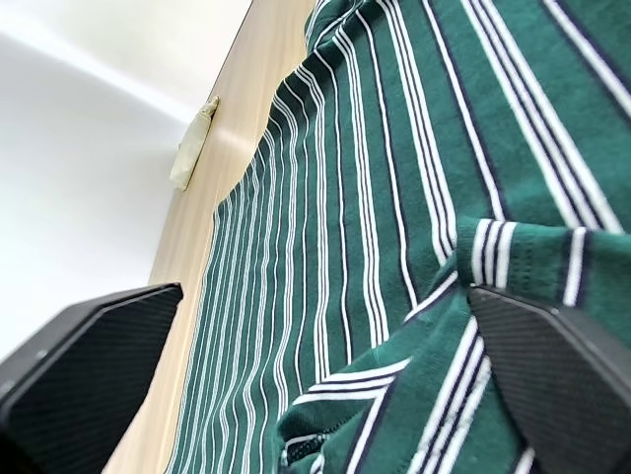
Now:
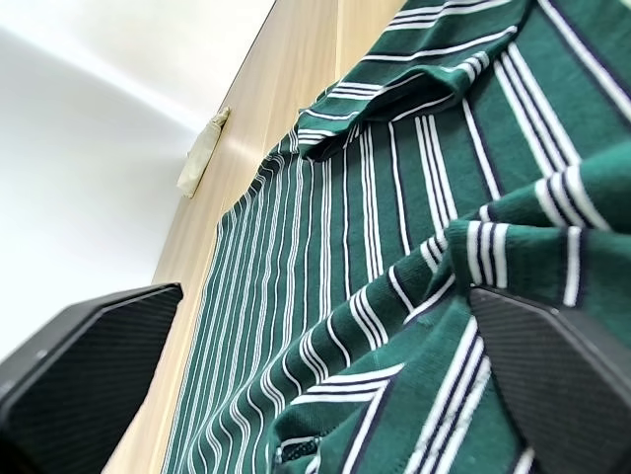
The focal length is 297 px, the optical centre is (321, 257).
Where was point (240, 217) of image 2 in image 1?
[235, 204]
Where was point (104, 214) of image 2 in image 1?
[97, 210]
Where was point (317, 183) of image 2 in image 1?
[312, 164]
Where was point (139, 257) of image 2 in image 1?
[135, 251]
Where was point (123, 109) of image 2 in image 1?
[112, 102]
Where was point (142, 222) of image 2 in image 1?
[136, 217]
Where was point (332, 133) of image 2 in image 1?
moved
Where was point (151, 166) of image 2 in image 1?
[142, 160]
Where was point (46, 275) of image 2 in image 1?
[43, 271]
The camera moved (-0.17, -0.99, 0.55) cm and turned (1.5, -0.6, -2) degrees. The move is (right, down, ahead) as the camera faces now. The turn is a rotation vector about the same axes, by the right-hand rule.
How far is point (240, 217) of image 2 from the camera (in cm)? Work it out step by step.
Match in image 1: (235, 204)
Lens distortion: small
Corrected for the turn = (235, 204) rotated by (-1.5, 0.6, 2) degrees = (240, 209)
Parallax in y = 209 − 217 = -8 px, too small to triangulate
Depth by eye ≈ 36.7 cm
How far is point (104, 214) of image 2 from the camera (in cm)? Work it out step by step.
Match in image 1: (97, 210)
Lens distortion: small
Corrected for the turn = (97, 210) rotated by (-1.5, 0.6, 2) degrees = (104, 211)
Parallax in y = 211 − 214 = -3 px, too small to triangulate
Depth by eye ≈ 70.1 cm
